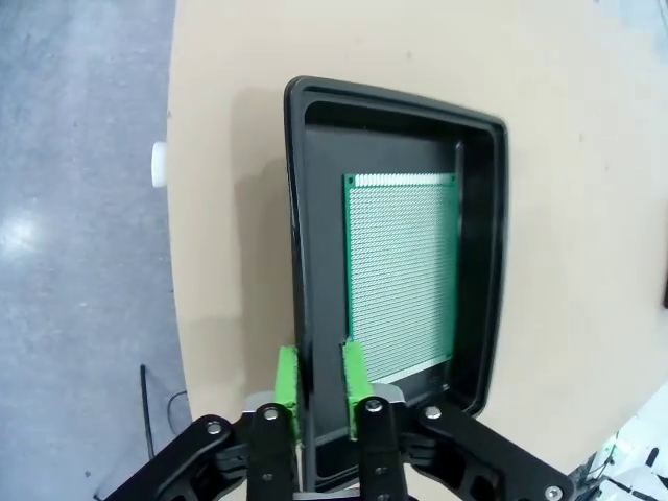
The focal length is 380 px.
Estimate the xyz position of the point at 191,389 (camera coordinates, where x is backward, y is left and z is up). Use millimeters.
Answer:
(-179, 73, -70)

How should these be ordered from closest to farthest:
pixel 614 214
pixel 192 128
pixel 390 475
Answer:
1. pixel 390 475
2. pixel 192 128
3. pixel 614 214

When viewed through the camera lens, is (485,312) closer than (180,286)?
No

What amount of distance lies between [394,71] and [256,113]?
83 mm

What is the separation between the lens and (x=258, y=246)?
0.595 ft

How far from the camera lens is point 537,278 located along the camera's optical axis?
26.9cm

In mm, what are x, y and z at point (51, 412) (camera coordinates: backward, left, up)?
(-886, 894, -503)

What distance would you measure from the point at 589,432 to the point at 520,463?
47.5 centimetres

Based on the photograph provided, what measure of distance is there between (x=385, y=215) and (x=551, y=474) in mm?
148

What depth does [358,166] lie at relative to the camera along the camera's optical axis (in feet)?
0.592

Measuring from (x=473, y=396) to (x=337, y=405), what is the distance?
0.094m

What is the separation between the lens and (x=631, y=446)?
0.662m

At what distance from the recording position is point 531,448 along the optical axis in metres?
0.320

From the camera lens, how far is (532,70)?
237 millimetres

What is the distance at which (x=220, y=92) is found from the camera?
6.37 inches

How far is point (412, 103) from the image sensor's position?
0.516 ft

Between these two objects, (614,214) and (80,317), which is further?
(80,317)

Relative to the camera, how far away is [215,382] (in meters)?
0.183

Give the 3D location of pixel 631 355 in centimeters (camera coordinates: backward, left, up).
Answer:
(-40.0, -42.5, -14.2)

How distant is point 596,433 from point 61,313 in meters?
1.251

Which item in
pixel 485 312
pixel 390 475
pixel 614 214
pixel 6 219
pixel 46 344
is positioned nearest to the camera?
pixel 390 475

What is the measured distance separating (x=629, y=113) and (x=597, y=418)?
390 millimetres

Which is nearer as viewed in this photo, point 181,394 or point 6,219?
point 6,219
